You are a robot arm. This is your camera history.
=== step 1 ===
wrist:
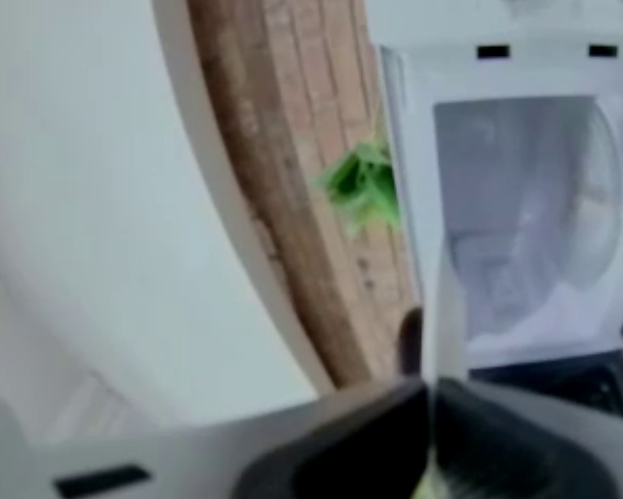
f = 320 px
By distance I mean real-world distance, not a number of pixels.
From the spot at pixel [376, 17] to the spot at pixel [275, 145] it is 540 millimetres.
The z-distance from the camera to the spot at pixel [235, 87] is 627 millimetres.
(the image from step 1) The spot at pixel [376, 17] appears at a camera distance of 150 millimetres.
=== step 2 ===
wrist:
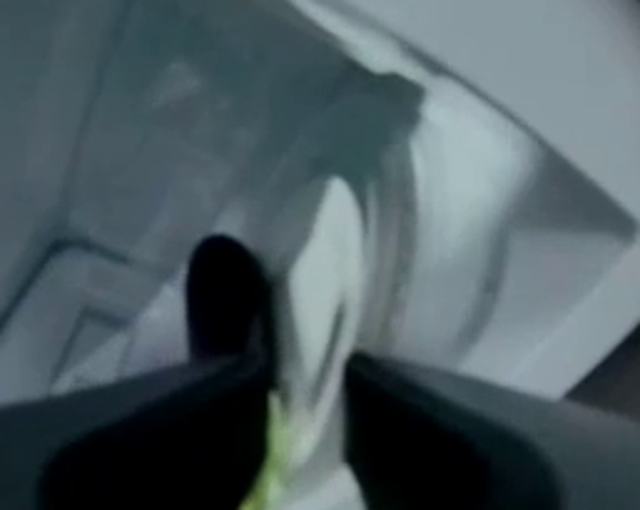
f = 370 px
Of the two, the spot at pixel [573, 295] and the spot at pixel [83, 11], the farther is the spot at pixel [83, 11].
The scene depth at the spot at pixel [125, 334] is 312 millimetres.
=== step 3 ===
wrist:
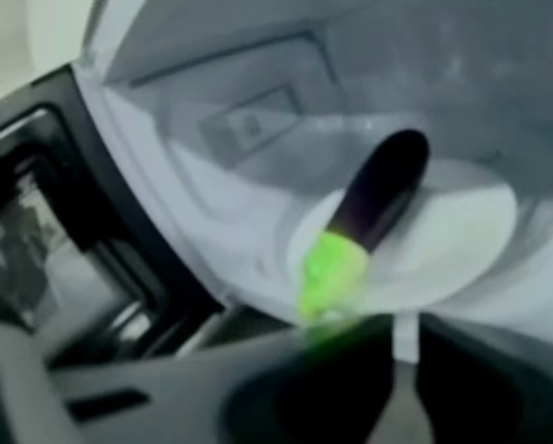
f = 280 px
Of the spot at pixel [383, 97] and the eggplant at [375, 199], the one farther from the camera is the spot at pixel [383, 97].
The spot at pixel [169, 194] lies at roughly 236 millimetres from the camera.
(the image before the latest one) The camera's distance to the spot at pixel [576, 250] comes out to 73 millimetres.
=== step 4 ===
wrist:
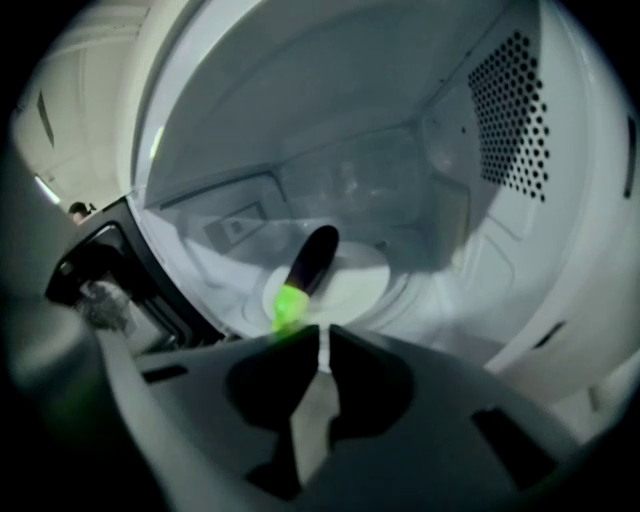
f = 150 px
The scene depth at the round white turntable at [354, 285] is 166 millimetres.
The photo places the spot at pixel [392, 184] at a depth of 234 millimetres.
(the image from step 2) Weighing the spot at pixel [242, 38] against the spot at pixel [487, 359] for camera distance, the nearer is the spot at pixel [487, 359].
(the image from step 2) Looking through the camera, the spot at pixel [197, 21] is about 226 millimetres away.
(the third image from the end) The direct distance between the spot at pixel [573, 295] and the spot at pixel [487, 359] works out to 26 millimetres.
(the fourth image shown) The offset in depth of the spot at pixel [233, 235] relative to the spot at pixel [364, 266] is 50 millimetres.
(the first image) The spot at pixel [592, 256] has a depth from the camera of 249 millimetres.
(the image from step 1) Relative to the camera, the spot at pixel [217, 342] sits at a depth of 973 millimetres.
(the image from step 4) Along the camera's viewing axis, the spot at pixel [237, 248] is 240 millimetres out.
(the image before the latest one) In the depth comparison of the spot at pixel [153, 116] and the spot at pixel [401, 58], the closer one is the spot at pixel [153, 116].
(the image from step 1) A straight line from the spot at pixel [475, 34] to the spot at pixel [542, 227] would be 411 millimetres long.
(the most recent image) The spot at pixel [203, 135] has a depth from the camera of 102 millimetres.
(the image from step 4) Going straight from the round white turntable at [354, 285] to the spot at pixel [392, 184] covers 189 millimetres.
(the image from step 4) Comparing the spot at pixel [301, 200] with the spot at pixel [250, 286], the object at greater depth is the spot at pixel [301, 200].
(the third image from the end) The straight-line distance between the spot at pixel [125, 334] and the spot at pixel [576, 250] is 336 millimetres.
